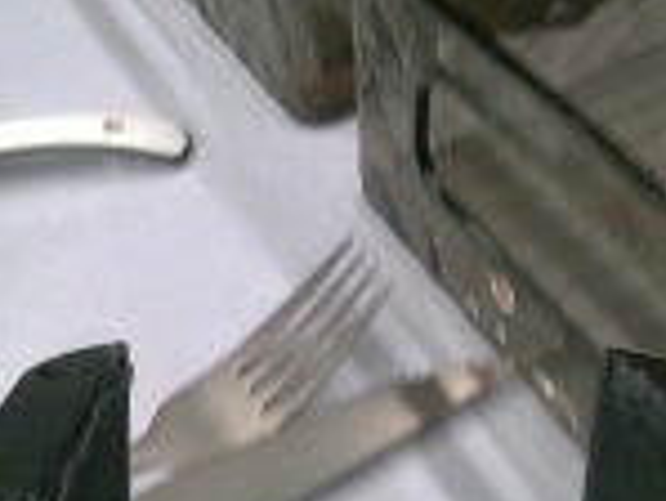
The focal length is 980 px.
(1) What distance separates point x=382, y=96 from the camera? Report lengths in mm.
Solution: 220 mm
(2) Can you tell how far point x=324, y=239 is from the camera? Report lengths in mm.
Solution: 252 mm
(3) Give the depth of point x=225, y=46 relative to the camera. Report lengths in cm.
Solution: 31.1 cm
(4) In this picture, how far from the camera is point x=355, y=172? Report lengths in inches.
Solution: 10.6 in
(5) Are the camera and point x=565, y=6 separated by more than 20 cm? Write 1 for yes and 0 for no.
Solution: 1
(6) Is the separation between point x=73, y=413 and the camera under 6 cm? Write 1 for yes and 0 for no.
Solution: 0
